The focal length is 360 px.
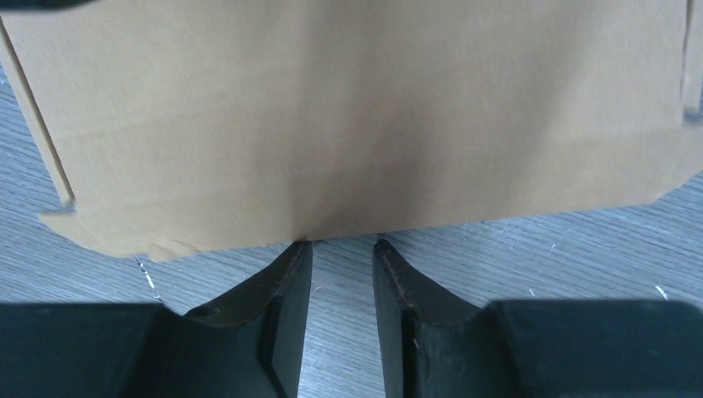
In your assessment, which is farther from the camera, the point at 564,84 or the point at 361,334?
the point at 361,334

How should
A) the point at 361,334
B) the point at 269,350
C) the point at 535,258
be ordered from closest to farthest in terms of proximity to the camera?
the point at 269,350 < the point at 535,258 < the point at 361,334

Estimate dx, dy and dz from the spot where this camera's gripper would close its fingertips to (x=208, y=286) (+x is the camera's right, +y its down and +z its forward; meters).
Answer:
(-0.063, 0.021, 0.020)

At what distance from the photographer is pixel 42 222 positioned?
0.172 metres

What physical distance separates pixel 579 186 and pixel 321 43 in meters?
0.097

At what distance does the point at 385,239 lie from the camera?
149 mm

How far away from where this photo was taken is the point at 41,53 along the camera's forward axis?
11.8cm

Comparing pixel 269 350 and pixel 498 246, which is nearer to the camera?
pixel 269 350

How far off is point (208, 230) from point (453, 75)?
10.4 cm

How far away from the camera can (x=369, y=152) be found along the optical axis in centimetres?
12.3

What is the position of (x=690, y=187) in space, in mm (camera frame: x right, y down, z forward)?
(123, -6, 127)

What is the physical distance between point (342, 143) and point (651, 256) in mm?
126

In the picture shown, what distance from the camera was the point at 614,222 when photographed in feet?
0.441

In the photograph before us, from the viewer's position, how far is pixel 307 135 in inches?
4.82

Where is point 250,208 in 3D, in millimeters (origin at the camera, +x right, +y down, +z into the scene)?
(-36, 2, 133)

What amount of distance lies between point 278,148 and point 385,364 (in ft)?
0.253

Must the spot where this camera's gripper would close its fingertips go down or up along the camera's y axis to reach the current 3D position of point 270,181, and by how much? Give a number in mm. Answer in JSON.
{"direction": "up", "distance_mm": 26}

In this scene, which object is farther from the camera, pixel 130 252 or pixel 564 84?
pixel 130 252

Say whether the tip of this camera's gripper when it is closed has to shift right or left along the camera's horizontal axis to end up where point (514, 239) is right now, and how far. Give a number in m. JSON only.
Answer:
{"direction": "right", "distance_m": 0.069}

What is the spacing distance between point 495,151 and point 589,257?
0.210 ft

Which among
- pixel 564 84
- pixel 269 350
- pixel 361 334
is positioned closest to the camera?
pixel 269 350

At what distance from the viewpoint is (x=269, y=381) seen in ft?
0.225

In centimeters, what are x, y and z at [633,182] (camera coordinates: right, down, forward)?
(9.5, -0.7, 11.8)

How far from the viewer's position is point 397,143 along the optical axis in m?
0.121

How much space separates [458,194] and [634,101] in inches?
2.35

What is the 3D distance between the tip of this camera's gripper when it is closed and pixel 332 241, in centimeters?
0.6

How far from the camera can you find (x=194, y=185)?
0.427 feet
